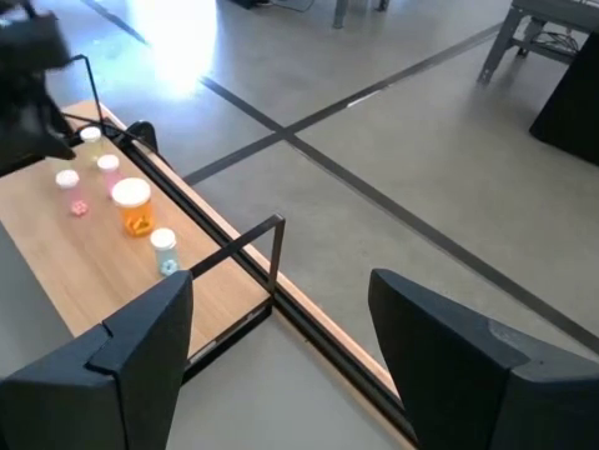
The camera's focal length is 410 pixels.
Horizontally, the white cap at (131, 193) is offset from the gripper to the left.
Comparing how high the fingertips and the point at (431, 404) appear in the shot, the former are higher.
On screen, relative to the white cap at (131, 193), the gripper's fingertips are lower.
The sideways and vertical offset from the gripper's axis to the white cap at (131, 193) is 15.5cm left and 7.7cm down.
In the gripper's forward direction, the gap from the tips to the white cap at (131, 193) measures 36.7cm.
